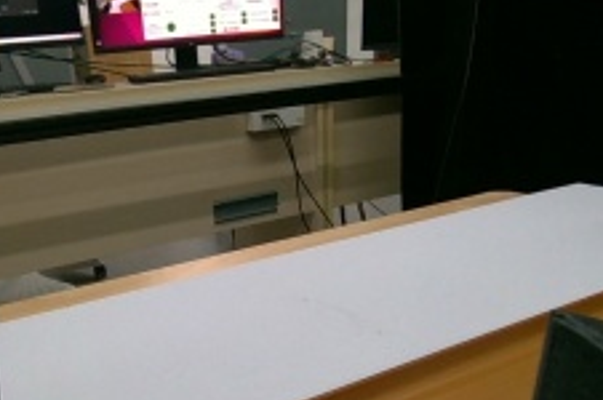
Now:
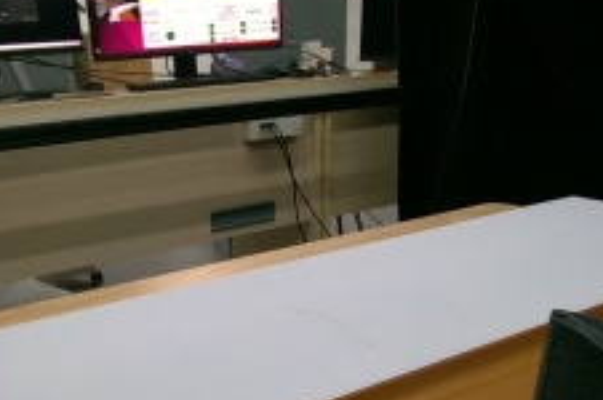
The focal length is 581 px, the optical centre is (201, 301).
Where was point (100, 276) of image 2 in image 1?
[103, 269]
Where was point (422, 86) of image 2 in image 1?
[425, 75]
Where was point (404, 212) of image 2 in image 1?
[407, 201]
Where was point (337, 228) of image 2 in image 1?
[340, 217]
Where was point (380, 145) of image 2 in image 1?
[382, 134]
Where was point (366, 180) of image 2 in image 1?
[369, 169]
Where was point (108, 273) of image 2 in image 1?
[111, 266]
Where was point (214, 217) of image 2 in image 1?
[217, 209]
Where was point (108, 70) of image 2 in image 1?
[108, 62]
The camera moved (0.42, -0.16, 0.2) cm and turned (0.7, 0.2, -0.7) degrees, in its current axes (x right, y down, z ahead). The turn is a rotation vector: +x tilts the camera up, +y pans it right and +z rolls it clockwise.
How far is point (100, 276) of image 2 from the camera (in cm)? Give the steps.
In image 1: (103, 269)
Lens distortion: small
With the camera's turn undone = (103, 269) rotated by (-0.7, -0.2, 0.7) degrees = (101, 275)
Parallax in x = 101 - 100 = 1 px, too small to triangulate
Estimated depth: about 226.6 cm
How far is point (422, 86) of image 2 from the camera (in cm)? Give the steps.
In image 1: (425, 75)
Lens distortion: small
With the camera's turn undone = (425, 75) rotated by (-0.7, -0.2, 0.7) degrees = (424, 86)
Parallax in x = 424 - 422 = 2 px, too small to triangulate
Estimated depth: about 139.0 cm
